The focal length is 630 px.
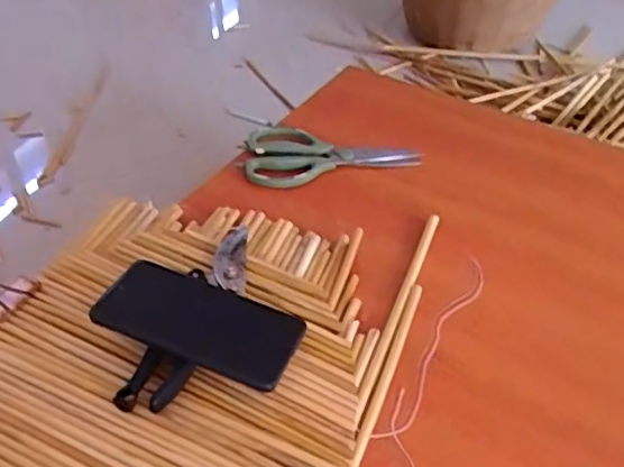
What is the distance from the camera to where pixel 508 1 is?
4.296 feet

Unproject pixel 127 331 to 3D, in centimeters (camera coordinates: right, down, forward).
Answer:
(-14.7, 7.8, 50.5)

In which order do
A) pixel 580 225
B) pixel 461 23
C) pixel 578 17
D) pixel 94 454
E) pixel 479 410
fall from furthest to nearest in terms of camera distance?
pixel 578 17, pixel 461 23, pixel 580 225, pixel 479 410, pixel 94 454

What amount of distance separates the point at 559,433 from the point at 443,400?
90 mm

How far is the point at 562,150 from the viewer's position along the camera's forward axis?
0.764 metres

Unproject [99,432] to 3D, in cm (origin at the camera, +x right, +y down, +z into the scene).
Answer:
(-15.7, 14.7, 46.7)

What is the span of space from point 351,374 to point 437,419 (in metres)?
0.076

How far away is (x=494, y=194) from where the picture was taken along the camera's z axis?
696mm

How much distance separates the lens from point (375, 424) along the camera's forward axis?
49.4 centimetres

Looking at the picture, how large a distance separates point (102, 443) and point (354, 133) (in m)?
0.557

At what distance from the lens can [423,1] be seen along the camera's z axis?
4.659 ft

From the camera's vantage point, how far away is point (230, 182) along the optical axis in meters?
0.721

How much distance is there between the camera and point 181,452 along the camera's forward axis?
0.455 m

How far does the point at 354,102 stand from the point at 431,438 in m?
0.543

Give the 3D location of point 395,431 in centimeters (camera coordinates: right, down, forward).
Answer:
(6.5, 15.5, 49.4)

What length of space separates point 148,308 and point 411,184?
0.340 meters

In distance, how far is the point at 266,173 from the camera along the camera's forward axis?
72.8cm

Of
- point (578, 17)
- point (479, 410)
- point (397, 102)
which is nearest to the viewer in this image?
point (479, 410)

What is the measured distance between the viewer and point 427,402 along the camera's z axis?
514 millimetres

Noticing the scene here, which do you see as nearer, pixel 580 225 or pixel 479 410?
pixel 479 410

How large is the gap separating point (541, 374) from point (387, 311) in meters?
0.141

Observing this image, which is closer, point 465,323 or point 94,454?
point 94,454

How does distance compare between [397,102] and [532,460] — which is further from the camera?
[397,102]
